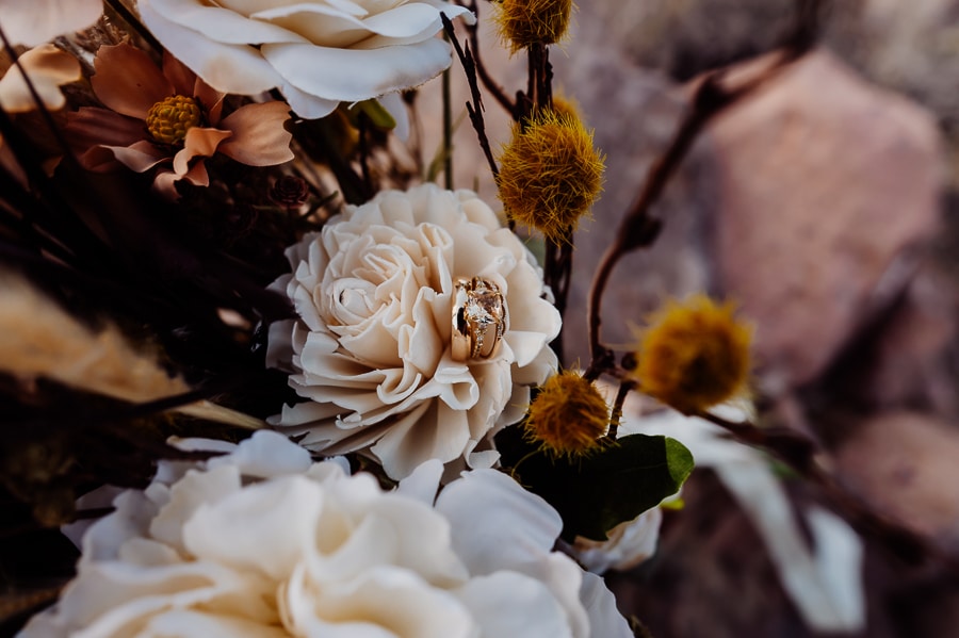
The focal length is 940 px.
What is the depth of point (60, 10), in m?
0.217
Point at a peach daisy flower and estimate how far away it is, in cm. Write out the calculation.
Pixel: (171, 121)
Endpoints: (70, 113), (288, 143)
Size in pixels = sqrt((288 - 70)**2 + (143 - 113)**2) = 220 px
Real size ~ 5.4 cm
Depth = focal length * real size / size in pixels = 940 * 5.4 / 220 = 23.1 cm
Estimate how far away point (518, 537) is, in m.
0.199
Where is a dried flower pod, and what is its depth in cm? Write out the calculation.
Pixel: (550, 173)
Endpoints: (542, 233), (565, 107)
Size in pixels = sqrt((565 - 542)**2 + (233 - 107)**2) = 128 px
Real size ~ 3.1 cm
Depth = focal length * real size / size in pixels = 940 * 3.1 / 128 = 22.8 cm
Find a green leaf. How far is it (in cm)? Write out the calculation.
Pixel: (599, 479)
Endpoints: (514, 475), (684, 479)
Size in pixels = sqrt((684 - 514)**2 + (479 - 475)**2) = 170 px
Real size ~ 4.2 cm
Depth = focal length * real size / size in pixels = 940 * 4.2 / 170 = 23.2 cm
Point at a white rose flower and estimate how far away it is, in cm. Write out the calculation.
Pixel: (408, 331)
Endpoints: (357, 448), (468, 191)
Size in pixels = sqrt((468 - 357)**2 + (448 - 191)**2) = 280 px
Real size ~ 6.9 cm
Depth = focal length * real size / size in pixels = 940 * 6.9 / 280 = 23.2 cm
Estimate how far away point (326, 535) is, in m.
0.190
